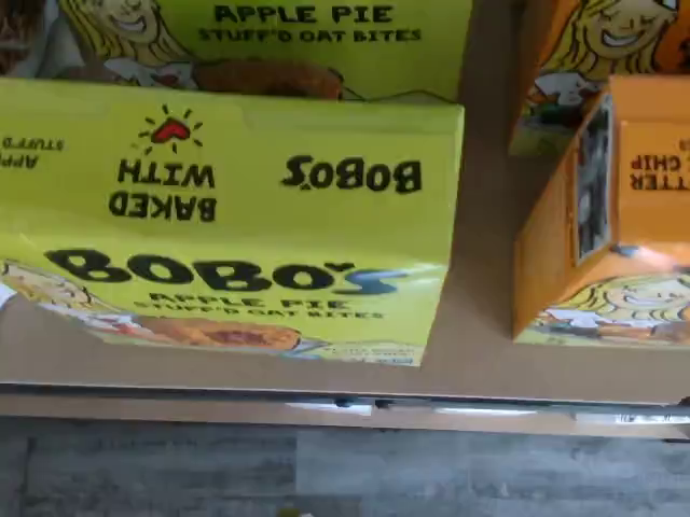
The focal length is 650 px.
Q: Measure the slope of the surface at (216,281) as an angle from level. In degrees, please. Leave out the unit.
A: 85
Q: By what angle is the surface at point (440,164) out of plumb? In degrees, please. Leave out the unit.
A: 89
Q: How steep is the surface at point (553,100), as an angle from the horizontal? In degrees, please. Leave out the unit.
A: 87
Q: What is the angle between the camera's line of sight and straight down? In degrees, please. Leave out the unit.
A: 16
